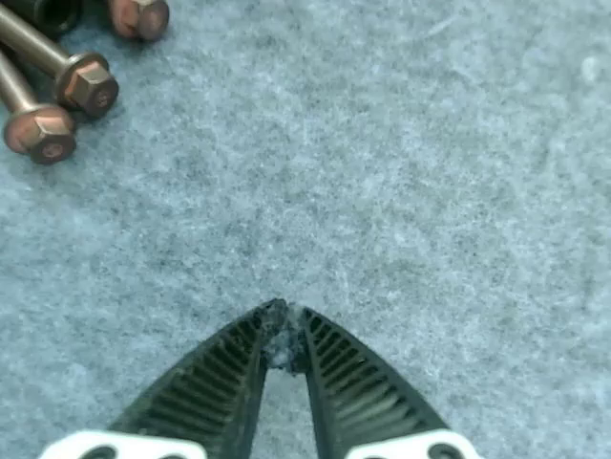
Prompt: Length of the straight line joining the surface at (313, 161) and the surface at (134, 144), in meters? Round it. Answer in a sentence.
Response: The surface at (313, 161) and the surface at (134, 144) are 0.06 meters apart.

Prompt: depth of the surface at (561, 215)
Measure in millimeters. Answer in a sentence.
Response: The surface at (561, 215) sits 142 millimeters from the camera.

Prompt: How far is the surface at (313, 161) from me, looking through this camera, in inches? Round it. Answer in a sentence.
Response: The surface at (313, 161) has a depth from the camera of 6 inches.

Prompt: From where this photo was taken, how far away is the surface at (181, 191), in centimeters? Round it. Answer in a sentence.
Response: The camera sees the surface at (181, 191) at a depth of 14 centimeters.

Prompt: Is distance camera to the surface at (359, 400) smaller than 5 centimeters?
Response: No.

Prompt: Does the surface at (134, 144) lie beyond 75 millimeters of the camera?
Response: Yes.

